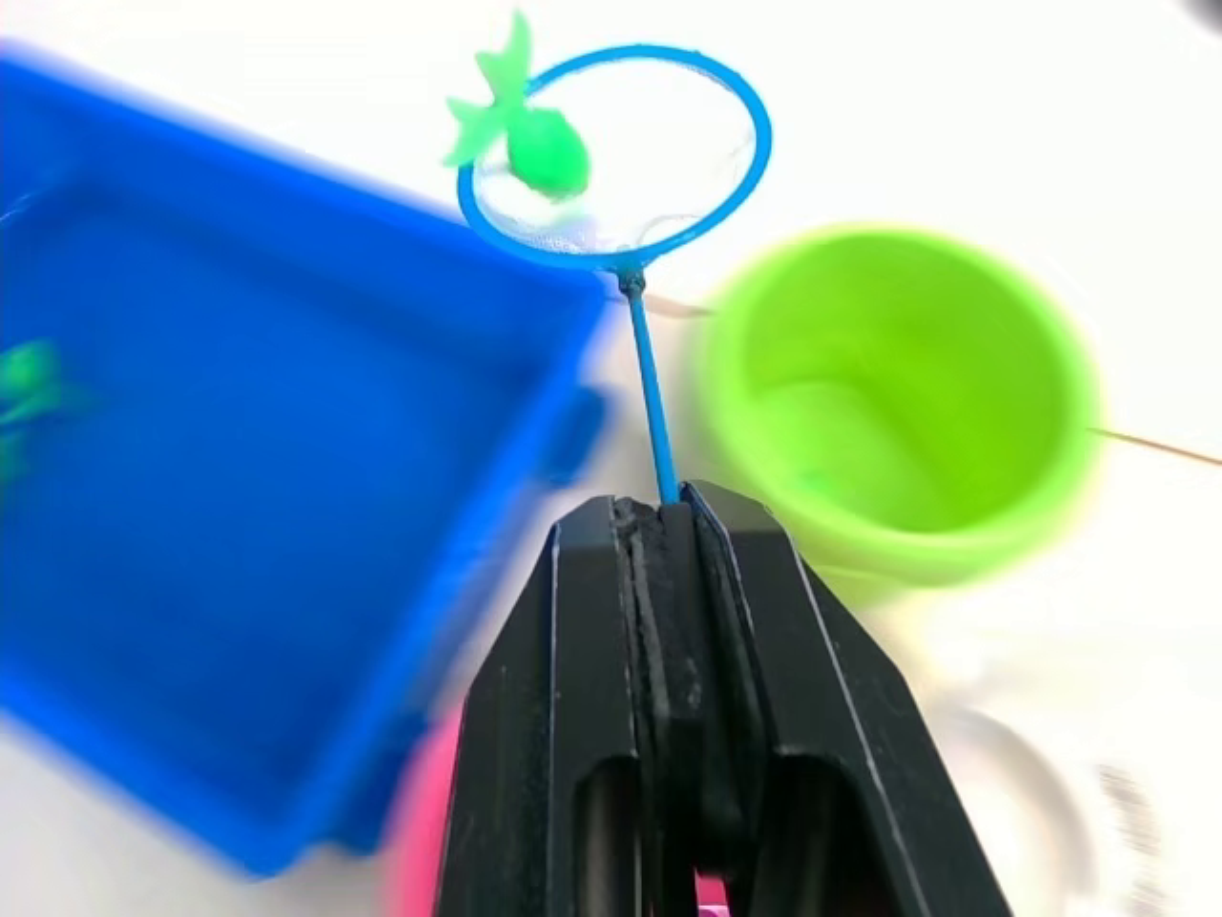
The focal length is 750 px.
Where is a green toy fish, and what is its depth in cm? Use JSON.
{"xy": [548, 157], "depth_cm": 19.7}
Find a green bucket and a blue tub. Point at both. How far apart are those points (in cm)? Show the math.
Green bucket: at (898, 392), depth ≈ 26.4 cm
Blue tub: at (325, 405), depth ≈ 28.0 cm
Difference across the image ≈ 20.9 cm
Depth difference = 28.0 − 26.4 = 1.6 cm
Distance = √(difference across the image² + depth difference²) = √(20.9² + 1.6²) = 21.0 cm
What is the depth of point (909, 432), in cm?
26.6
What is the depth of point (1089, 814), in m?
0.204
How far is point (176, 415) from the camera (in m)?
0.278
